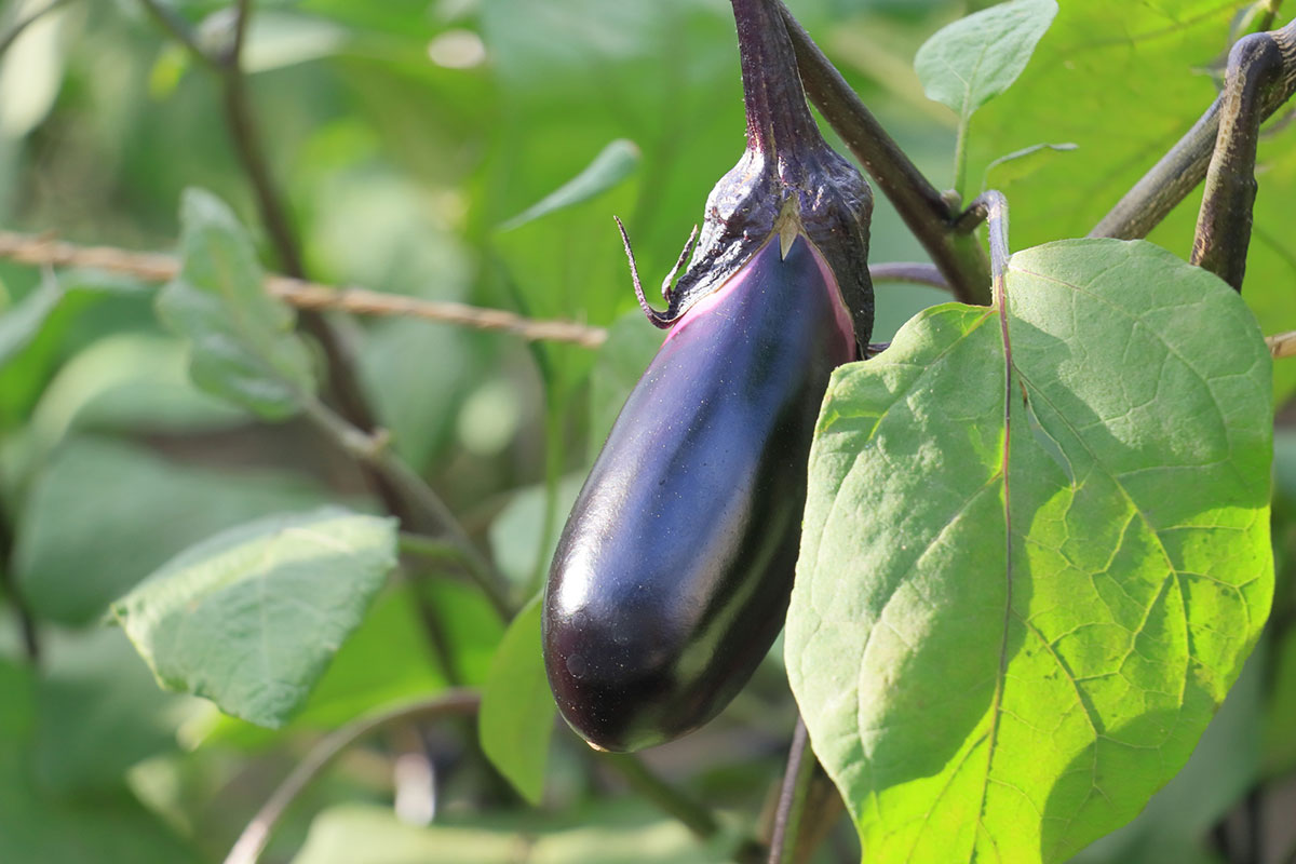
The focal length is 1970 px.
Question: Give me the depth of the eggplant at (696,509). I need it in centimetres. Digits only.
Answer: 43.4

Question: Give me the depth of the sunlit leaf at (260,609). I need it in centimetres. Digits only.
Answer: 52.8

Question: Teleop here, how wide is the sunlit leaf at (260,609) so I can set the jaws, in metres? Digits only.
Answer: 0.050

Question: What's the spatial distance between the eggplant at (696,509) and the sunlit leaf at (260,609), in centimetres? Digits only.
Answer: 15.1

